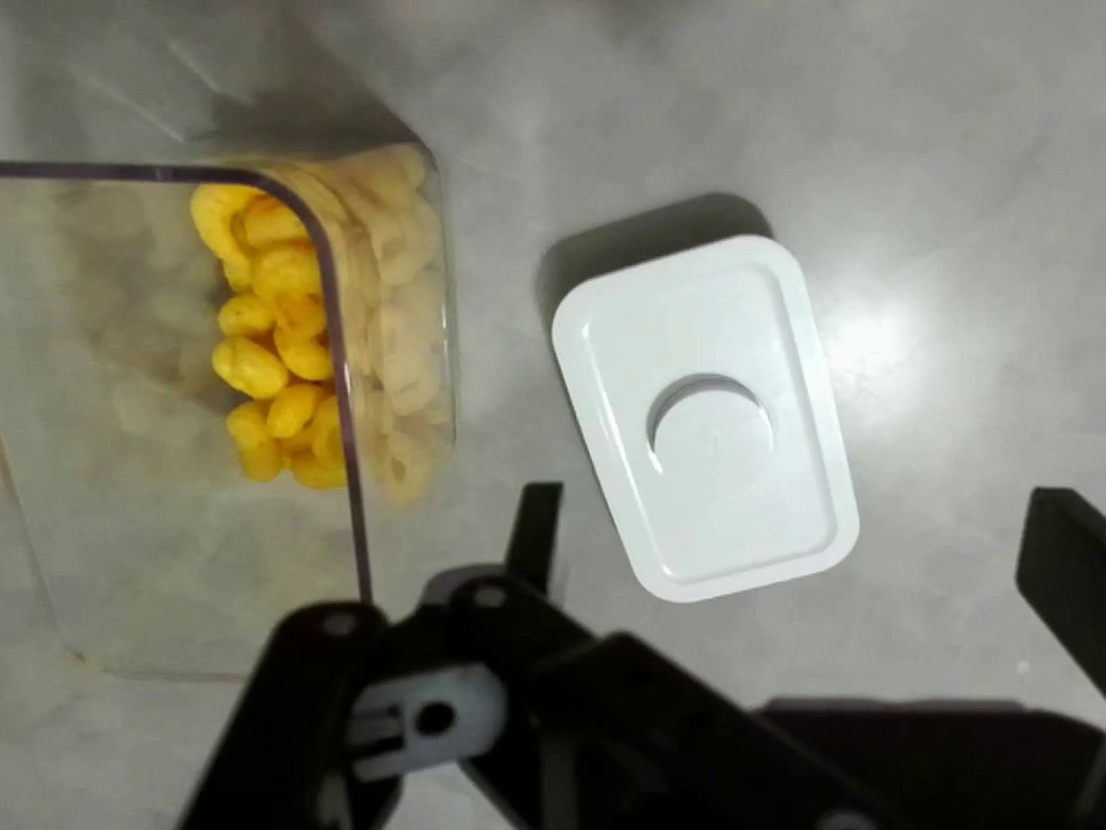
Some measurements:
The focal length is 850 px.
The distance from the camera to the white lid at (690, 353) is 37.7 centimeters.
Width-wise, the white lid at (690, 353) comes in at 11.5 centimeters.
